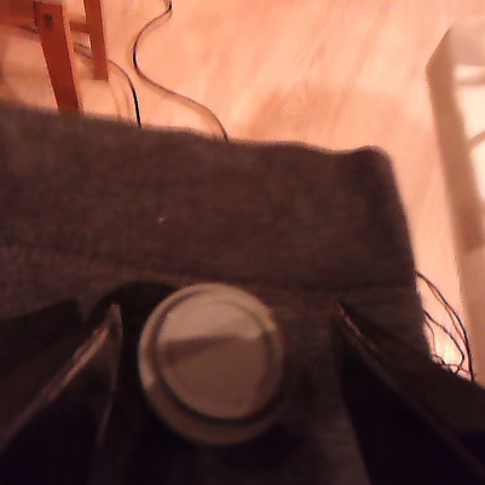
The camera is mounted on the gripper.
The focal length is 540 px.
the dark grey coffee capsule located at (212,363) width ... 3.4 centimetres
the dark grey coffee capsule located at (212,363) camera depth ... 12.0 centimetres
